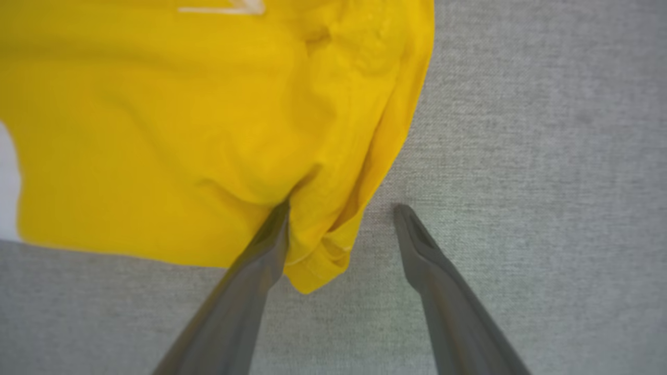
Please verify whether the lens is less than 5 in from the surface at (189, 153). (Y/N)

Y.

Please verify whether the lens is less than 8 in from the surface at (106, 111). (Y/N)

Y.

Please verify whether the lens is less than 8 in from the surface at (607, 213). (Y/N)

Y.

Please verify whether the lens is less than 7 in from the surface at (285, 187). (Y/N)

Y.

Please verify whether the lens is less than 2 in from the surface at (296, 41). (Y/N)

N.

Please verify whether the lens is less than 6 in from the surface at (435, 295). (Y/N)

Y.

